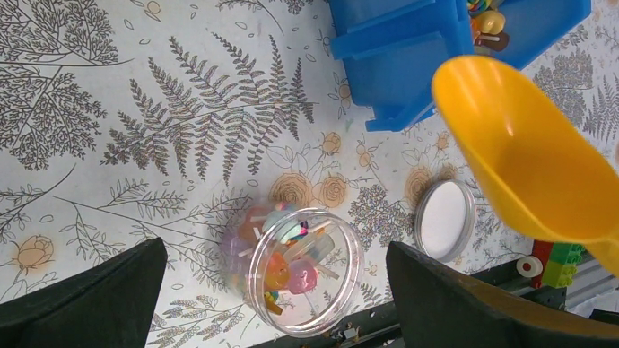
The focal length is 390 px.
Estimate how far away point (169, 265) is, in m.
0.260
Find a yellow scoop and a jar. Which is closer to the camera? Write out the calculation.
Yellow scoop: pixel (552, 186), depth ≈ 21.4 cm
Jar: pixel (291, 246), depth ≈ 26.1 cm
Comparison: 21.4 < 26.1
Closer: yellow scoop
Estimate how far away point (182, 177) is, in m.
0.257
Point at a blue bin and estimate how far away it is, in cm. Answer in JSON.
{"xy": [401, 20], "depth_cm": 23.2}
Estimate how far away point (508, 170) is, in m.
0.225
